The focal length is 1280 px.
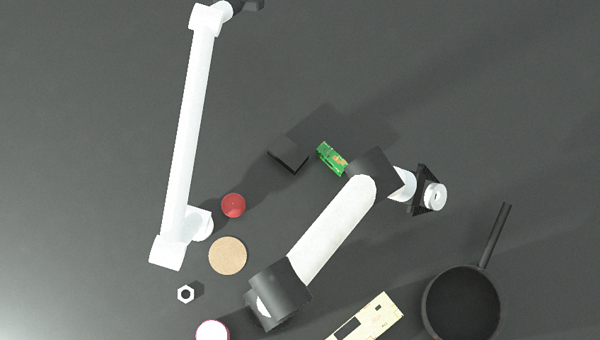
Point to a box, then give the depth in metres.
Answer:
(331, 158), 3.136 metres

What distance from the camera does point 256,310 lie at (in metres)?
3.03

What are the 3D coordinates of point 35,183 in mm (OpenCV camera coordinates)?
(-658, 32, 3177)

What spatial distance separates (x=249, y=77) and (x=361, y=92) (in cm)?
28.6

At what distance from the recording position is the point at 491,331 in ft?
10.29

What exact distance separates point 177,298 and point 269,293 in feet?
1.80

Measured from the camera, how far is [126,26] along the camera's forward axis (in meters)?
3.24

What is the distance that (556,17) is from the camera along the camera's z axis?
3273 millimetres

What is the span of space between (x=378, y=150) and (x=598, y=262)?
2.364 feet

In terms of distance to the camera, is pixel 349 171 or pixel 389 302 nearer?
pixel 349 171

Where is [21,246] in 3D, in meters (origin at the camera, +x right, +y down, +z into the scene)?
(-0.686, 0.187, 3.153)

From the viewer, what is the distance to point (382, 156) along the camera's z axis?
9.296 ft

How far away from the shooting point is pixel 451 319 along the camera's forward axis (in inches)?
124.04

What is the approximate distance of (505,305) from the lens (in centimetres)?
306.2

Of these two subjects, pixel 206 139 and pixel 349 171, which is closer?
pixel 349 171

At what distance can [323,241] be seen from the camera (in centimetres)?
271.0

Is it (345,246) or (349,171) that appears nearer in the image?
(349,171)

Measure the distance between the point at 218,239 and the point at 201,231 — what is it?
0.15 metres
